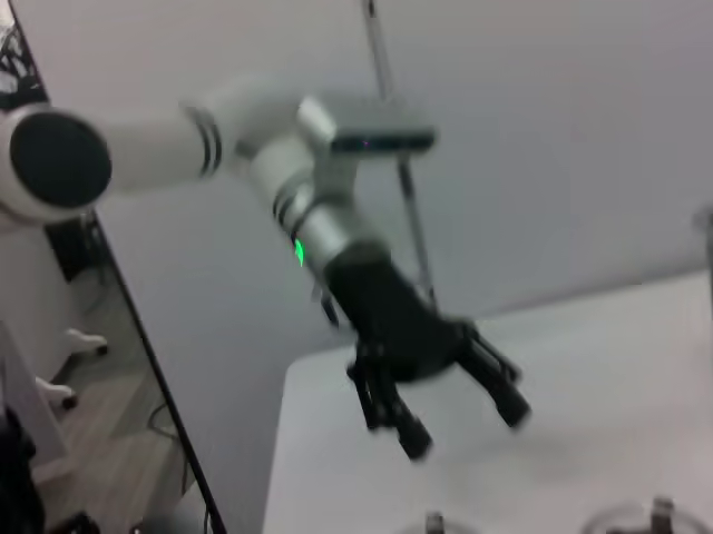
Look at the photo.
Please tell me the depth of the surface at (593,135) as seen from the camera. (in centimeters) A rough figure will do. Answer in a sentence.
The surface at (593,135) sits 73 cm from the camera.
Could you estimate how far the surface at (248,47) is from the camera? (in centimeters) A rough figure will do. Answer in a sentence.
The surface at (248,47) has a depth from the camera of 69 cm.
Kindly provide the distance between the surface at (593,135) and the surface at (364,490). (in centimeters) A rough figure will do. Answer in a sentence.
Between the surface at (593,135) and the surface at (364,490), the distance is 44 cm.
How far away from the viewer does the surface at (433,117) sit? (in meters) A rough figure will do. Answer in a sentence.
In this image, the depth of the surface at (433,117) is roughly 0.72 m.
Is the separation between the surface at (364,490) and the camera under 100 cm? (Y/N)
Y
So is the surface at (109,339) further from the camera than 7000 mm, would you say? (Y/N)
N
